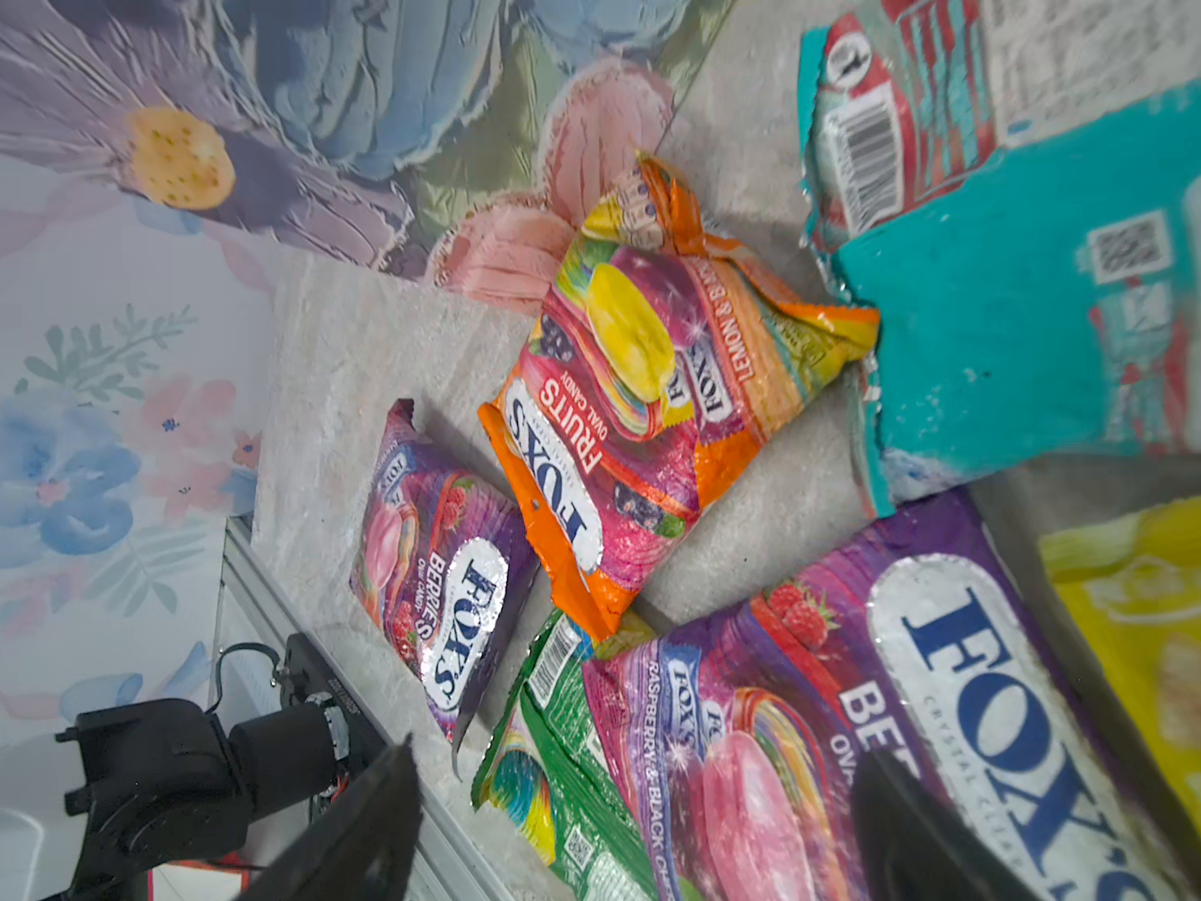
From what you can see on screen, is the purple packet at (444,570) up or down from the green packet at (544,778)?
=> up
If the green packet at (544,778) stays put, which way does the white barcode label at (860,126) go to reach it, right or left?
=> left
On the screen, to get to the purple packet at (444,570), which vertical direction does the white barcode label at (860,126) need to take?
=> down
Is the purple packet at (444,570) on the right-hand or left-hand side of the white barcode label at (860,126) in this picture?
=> left
